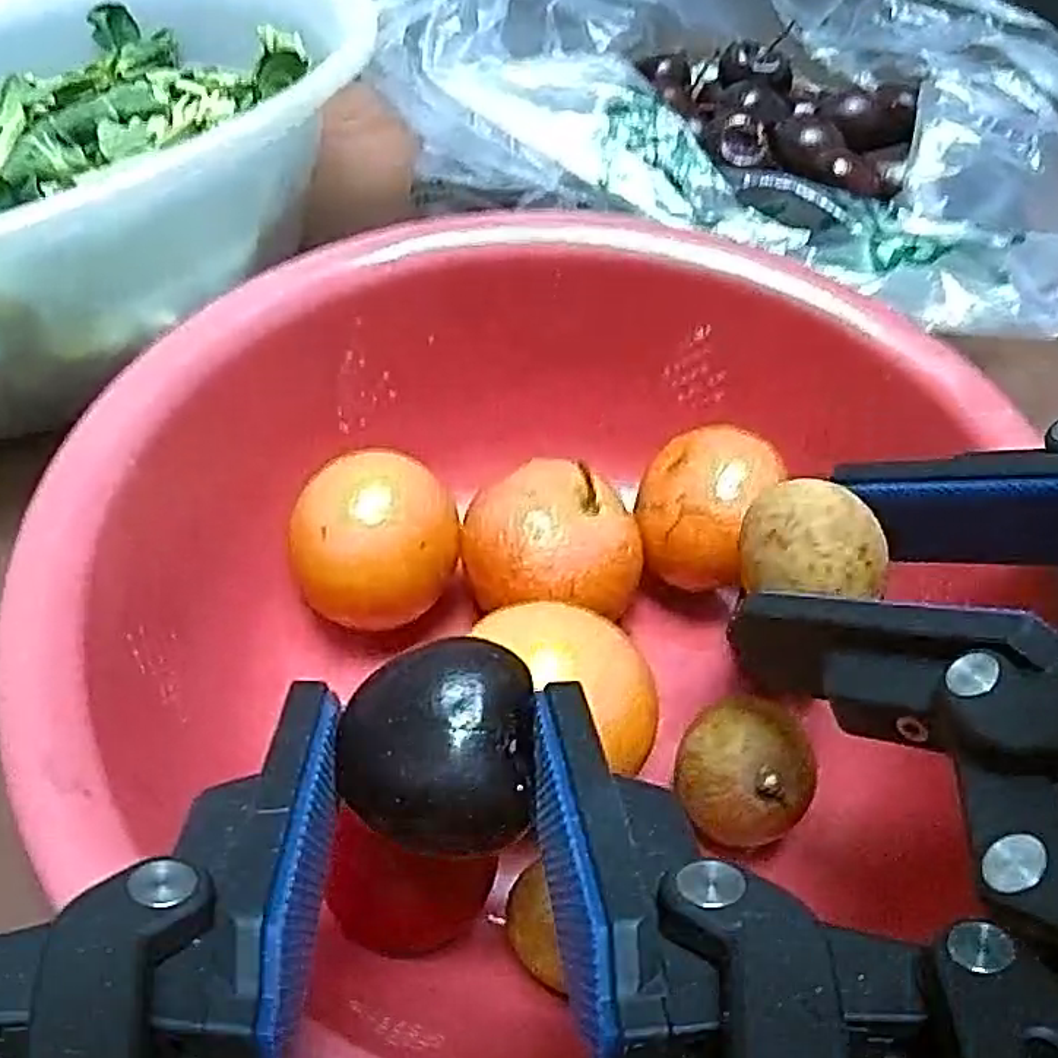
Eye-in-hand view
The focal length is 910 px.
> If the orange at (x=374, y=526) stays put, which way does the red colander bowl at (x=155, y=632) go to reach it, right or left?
right
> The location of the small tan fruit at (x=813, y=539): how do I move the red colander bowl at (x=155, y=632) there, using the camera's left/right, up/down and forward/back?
right 4.5 in, up 0.7 in, back 1.0 in
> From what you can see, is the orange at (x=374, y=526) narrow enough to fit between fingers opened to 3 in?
yes
